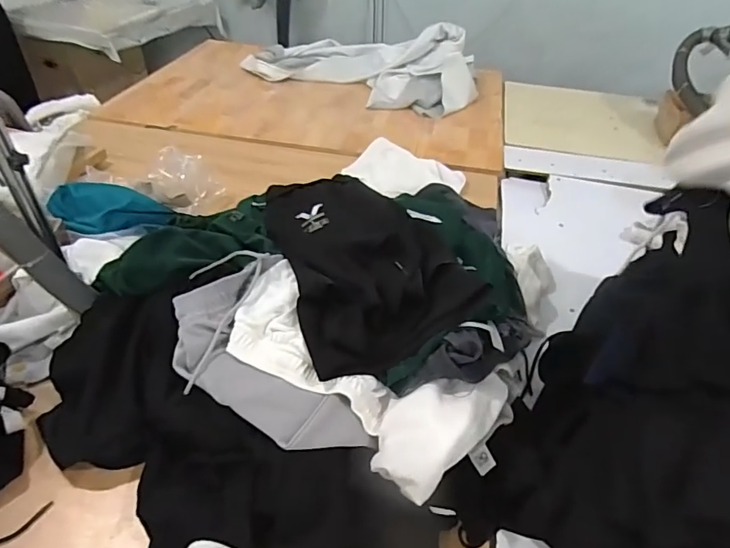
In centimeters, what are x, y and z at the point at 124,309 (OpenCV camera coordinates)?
(-33.8, 4.9, 66.4)

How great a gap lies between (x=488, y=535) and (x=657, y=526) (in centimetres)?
18.0

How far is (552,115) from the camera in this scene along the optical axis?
152.2cm

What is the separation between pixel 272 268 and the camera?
0.69 meters

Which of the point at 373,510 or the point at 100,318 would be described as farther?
the point at 100,318

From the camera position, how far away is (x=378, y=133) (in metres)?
1.37

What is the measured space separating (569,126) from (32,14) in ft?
7.80

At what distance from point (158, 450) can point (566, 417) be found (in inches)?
20.24

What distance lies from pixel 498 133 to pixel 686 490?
112.7 cm

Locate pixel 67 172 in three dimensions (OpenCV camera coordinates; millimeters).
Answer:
(-675, -230, 1071)

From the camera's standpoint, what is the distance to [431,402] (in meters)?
0.56

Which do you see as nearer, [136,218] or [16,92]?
[136,218]

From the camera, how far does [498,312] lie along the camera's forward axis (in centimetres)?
67.4

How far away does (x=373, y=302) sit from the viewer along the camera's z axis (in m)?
0.60

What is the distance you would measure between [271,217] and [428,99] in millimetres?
892

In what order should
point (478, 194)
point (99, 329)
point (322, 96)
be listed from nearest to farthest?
1. point (99, 329)
2. point (478, 194)
3. point (322, 96)

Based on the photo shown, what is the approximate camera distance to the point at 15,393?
62.8 cm

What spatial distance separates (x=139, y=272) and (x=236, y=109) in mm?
975

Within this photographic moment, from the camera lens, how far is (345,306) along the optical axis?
587 mm

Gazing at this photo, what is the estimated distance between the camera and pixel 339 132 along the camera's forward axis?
53.47 inches

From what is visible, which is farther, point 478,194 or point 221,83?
point 221,83

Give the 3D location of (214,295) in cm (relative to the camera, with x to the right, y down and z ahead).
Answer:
(-20.0, 2.9, 62.8)

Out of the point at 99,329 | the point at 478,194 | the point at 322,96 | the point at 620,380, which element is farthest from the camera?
the point at 322,96
